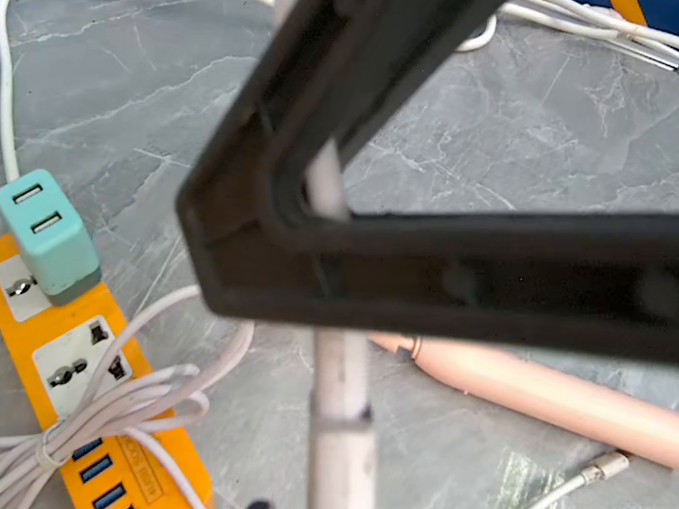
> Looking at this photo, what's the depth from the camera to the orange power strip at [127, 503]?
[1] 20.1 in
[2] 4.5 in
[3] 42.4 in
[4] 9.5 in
4
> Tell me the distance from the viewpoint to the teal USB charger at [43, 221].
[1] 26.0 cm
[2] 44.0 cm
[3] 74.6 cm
1
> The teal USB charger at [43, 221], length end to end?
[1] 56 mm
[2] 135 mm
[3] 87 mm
1
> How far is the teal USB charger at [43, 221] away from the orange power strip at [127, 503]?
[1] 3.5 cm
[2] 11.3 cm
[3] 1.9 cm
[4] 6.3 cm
2
